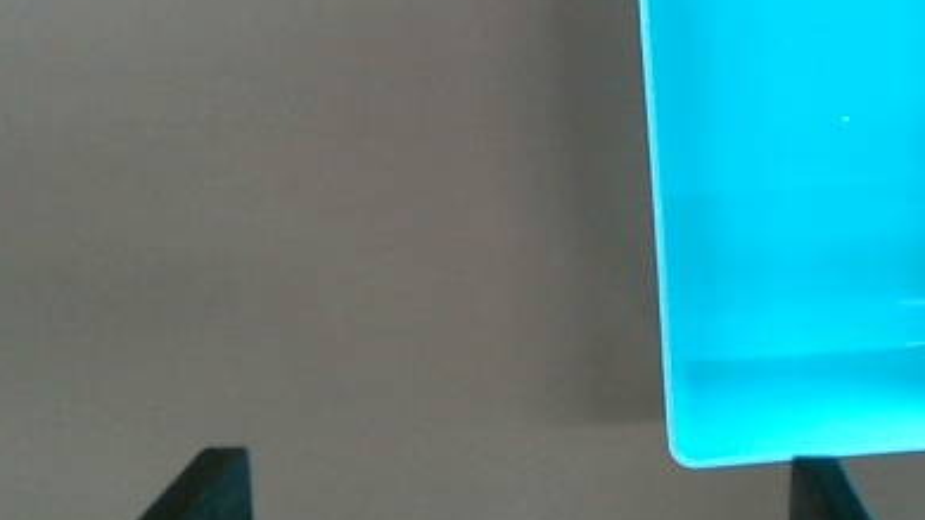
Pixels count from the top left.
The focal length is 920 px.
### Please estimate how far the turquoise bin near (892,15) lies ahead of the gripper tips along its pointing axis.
The turquoise bin near (892,15) is 15 in ahead.

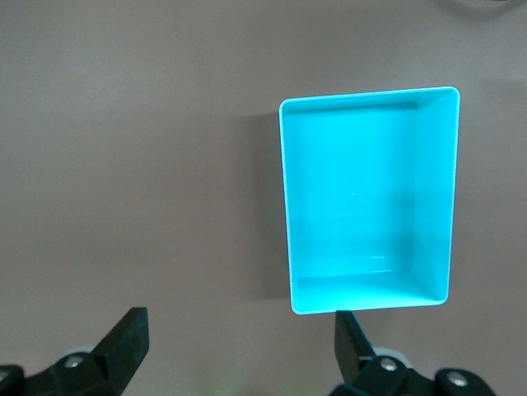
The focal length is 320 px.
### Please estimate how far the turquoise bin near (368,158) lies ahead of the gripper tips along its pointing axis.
The turquoise bin near (368,158) is 15 in ahead.

